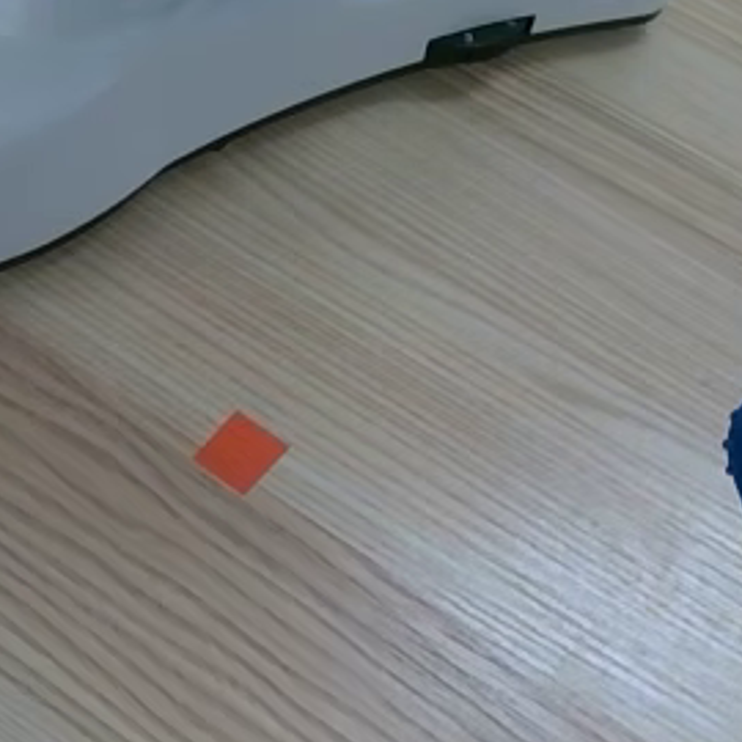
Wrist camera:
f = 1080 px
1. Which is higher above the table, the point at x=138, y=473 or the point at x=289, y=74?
the point at x=289, y=74
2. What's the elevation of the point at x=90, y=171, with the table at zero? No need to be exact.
34 millimeters
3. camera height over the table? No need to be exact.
280 millimeters
